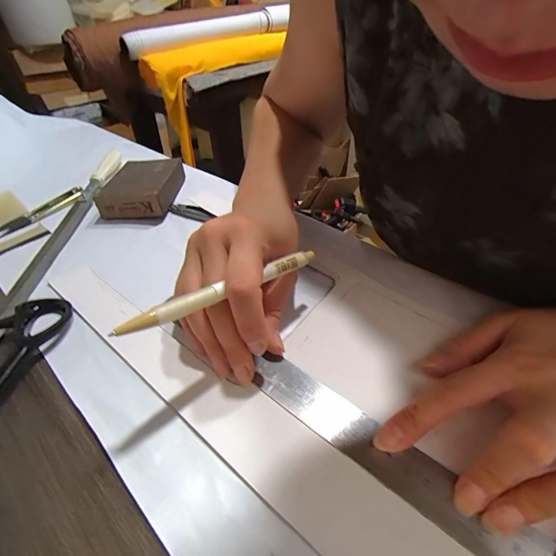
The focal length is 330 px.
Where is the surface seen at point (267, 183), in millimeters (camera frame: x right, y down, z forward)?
(-9, -82, 288)

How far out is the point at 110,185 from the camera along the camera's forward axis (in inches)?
14.12

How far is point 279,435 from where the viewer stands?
187 millimetres

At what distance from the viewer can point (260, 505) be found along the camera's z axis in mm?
162

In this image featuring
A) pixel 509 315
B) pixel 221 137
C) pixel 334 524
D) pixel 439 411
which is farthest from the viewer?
pixel 221 137

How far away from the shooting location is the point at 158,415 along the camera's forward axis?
0.645ft

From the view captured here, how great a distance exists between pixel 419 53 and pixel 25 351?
30.4 cm

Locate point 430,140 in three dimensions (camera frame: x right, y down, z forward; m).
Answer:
(0.096, -0.086, 0.210)

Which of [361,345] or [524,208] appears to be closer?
[524,208]

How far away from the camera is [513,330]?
19.9 cm

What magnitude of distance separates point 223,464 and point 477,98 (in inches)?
9.29

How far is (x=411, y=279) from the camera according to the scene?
0.282 meters

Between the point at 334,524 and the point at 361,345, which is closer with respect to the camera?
the point at 334,524

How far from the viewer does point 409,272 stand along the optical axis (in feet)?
0.943

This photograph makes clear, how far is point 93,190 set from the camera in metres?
0.397

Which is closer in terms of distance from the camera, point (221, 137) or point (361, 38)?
point (361, 38)

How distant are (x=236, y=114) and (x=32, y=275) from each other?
2.649 ft

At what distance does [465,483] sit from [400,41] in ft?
0.786

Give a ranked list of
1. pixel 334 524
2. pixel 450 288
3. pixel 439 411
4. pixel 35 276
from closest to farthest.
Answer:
1. pixel 334 524
2. pixel 439 411
3. pixel 450 288
4. pixel 35 276

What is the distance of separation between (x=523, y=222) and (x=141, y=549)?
251 millimetres

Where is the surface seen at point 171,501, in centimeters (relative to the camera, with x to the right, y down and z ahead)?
(-5.2, 10.9, 16.2)

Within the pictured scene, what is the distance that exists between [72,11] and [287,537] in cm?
237.5

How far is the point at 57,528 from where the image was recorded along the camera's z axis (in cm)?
15.7
